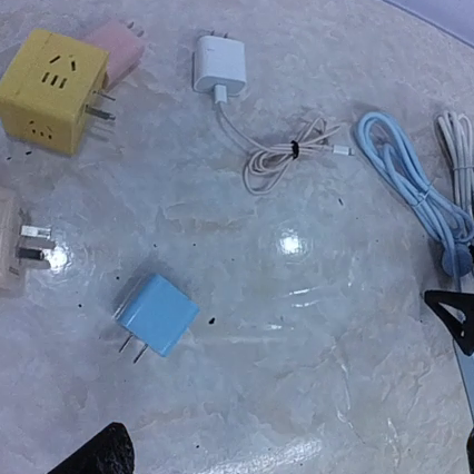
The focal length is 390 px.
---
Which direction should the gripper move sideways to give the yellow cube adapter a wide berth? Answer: right
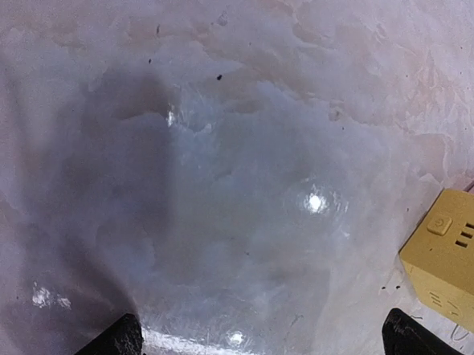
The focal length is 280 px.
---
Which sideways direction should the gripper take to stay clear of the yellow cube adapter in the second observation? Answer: left
